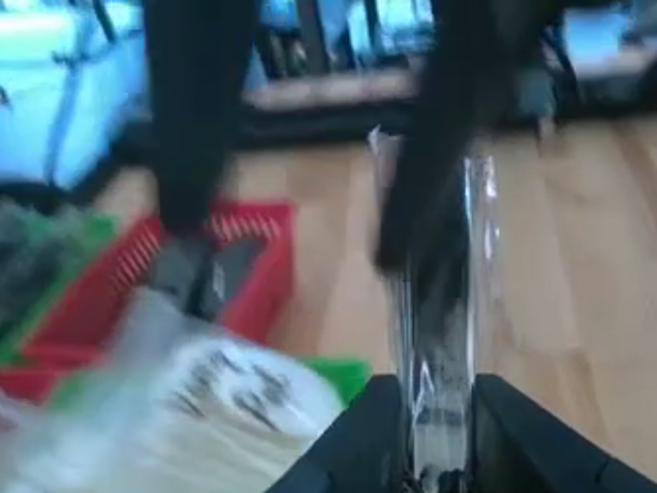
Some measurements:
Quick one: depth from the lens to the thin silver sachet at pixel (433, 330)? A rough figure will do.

102 millimeters.

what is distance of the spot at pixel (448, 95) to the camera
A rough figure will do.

83 millimeters.

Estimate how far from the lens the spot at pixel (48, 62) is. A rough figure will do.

4259 millimeters.

